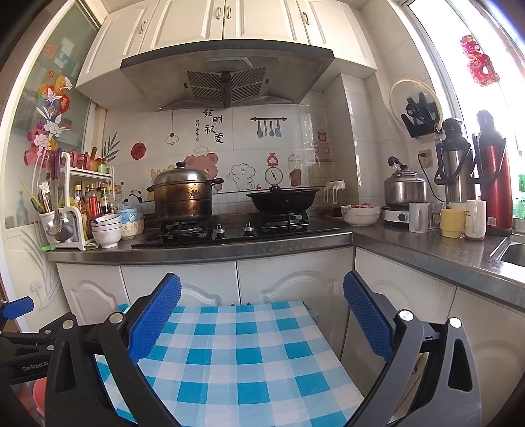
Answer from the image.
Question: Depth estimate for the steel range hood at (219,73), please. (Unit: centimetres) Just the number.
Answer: 70.2

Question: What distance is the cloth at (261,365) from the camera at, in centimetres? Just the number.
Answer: 34.6

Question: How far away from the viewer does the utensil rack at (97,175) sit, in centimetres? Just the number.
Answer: 70.8

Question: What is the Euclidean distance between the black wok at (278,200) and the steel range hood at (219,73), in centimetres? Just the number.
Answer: 61.8

